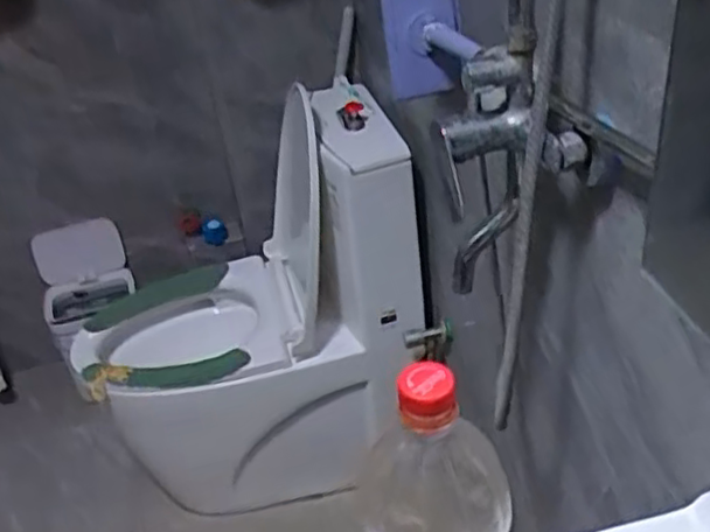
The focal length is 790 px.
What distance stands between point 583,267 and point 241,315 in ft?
3.308

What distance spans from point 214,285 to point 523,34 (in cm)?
108.7

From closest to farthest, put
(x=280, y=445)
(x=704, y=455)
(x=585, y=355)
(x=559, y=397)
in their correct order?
(x=704, y=455) → (x=585, y=355) → (x=559, y=397) → (x=280, y=445)

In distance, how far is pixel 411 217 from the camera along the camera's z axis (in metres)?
1.350

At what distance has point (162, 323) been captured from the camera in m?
1.701

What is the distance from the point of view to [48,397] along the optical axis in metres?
1.914

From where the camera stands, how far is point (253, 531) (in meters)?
1.682

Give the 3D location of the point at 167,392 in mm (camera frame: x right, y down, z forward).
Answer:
(-350, 236, 1474)

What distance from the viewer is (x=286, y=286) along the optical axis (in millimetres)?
1710

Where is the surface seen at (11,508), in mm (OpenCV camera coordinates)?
(-752, 530, 1723)

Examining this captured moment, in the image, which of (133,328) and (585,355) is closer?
(585,355)

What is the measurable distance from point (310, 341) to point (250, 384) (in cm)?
13.8

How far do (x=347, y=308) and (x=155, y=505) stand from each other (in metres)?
0.616

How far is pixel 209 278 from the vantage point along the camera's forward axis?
1689 mm

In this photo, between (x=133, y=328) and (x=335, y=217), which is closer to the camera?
(x=335, y=217)

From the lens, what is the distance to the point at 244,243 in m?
2.038

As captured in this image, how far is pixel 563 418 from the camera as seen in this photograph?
3.311 feet

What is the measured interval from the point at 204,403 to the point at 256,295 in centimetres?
28.8

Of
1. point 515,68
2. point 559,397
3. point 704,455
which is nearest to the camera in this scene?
point 704,455

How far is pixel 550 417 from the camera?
3.431 ft

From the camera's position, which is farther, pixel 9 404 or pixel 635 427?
pixel 9 404

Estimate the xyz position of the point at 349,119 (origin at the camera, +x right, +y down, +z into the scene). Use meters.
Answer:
(-0.010, -0.273, 1.481)

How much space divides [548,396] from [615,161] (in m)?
0.410
